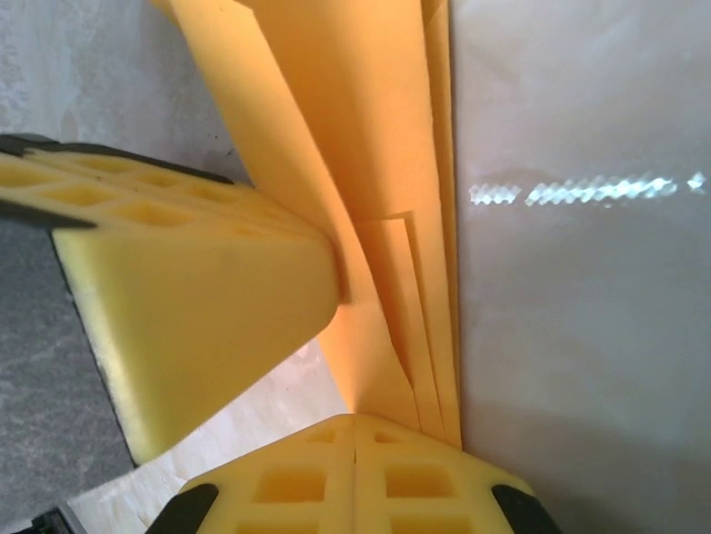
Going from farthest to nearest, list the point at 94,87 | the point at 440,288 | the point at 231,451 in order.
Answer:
1. the point at 94,87
2. the point at 231,451
3. the point at 440,288

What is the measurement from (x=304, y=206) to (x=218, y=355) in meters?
0.04

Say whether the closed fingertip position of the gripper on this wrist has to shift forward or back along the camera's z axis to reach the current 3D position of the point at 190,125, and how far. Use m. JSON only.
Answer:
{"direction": "forward", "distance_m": 0.025}

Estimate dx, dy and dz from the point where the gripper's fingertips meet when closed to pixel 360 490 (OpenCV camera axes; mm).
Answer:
(0, -4, -31)

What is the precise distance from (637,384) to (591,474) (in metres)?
0.02

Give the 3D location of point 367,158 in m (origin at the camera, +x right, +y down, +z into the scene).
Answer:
(0.002, -0.019, 0.073)

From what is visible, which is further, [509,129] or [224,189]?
[224,189]

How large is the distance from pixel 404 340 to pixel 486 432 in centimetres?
2.0

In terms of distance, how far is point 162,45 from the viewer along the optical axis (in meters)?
0.12

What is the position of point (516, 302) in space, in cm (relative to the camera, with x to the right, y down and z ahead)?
(2.4, 0.4, 6.4)

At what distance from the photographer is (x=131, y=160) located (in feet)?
0.27

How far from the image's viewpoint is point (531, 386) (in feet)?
0.21

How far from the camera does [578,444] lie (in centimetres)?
6.1

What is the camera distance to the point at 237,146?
92 mm

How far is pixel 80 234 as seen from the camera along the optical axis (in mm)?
43

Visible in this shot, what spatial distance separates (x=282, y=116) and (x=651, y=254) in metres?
0.06

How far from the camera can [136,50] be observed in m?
0.13

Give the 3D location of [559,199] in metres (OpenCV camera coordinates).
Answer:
(0.027, -0.010, 0.058)

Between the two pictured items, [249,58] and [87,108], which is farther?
[87,108]

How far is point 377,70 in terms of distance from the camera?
2.69 inches

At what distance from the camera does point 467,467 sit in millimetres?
68

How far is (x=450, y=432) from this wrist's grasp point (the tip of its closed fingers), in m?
0.03

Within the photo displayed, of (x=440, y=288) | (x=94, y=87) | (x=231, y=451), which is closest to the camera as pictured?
(x=440, y=288)

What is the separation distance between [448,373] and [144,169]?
2.55 inches

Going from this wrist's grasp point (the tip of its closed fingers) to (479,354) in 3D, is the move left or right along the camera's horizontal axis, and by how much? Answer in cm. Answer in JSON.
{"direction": "right", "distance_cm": 1.9}

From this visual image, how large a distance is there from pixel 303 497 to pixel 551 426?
4.1 centimetres

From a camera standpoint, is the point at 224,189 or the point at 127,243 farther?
the point at 224,189
